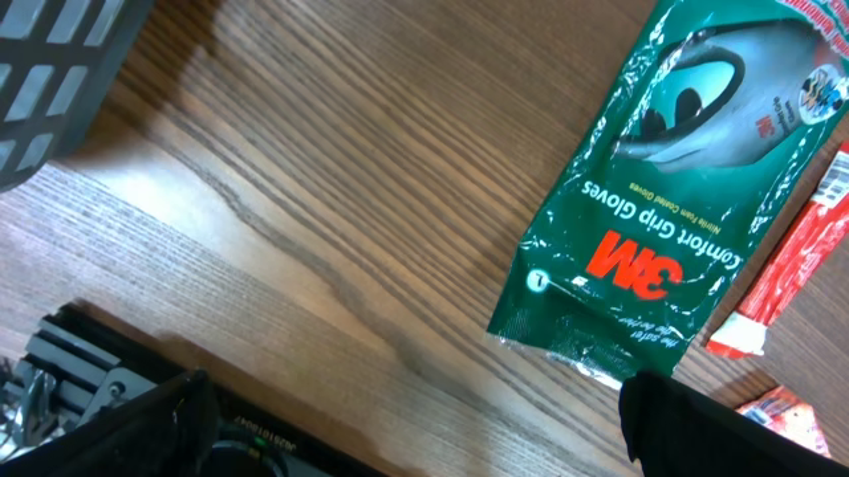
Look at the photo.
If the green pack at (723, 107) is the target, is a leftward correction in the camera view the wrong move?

Yes.

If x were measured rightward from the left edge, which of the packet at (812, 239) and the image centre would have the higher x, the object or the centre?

The object.

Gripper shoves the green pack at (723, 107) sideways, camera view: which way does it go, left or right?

Right.

